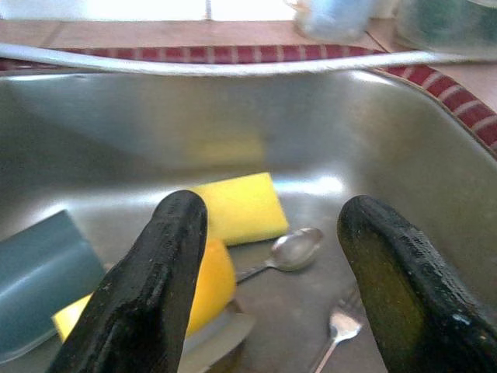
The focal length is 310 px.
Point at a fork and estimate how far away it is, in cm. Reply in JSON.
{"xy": [347, 315], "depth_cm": 26.4}
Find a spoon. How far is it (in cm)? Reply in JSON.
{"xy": [293, 250], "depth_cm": 29.2}
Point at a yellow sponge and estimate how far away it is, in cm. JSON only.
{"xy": [245, 213], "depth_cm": 29.9}
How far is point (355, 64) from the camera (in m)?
0.250
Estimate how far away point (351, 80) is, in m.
0.258
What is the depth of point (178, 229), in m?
0.075
